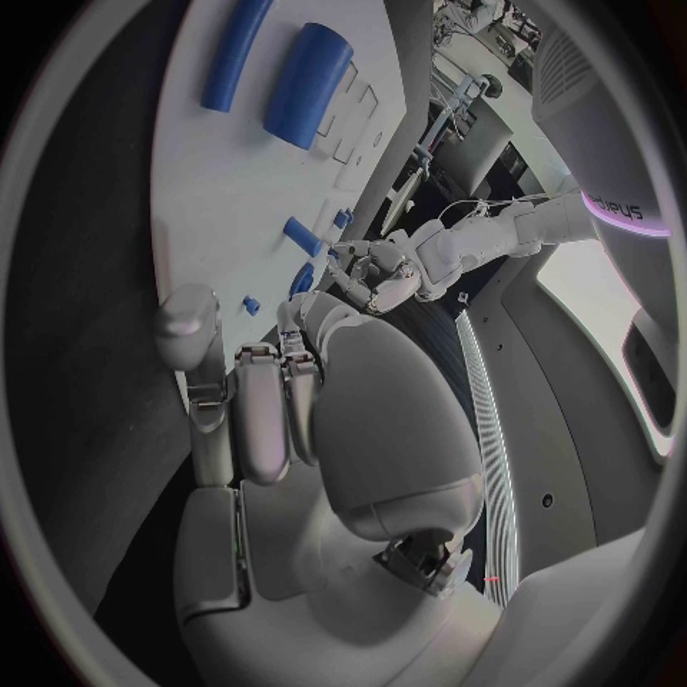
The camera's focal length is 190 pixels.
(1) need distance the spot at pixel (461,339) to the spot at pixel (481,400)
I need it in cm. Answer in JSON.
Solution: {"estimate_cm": 90.1}
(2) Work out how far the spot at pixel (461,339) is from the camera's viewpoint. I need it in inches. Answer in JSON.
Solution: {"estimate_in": 89.4}
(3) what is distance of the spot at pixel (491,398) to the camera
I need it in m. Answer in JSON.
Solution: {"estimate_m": 1.437}
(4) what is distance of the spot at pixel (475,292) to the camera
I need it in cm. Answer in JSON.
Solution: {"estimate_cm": 234.3}
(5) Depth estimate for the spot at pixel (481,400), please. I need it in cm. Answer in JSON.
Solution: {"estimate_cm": 155.0}
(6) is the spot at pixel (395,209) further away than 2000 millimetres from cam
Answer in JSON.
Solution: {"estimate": false}
